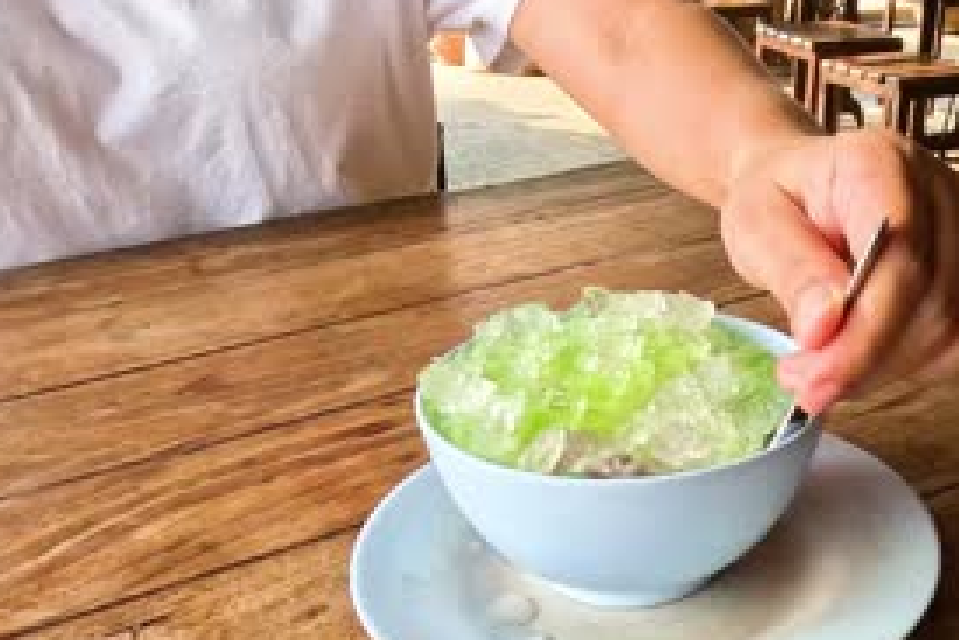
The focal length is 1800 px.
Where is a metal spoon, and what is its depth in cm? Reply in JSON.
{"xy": [848, 306], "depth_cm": 55.7}
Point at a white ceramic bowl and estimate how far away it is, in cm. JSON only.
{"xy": [628, 512], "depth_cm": 51.3}
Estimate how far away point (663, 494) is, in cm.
51.0
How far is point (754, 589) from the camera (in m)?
0.563
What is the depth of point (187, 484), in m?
0.641
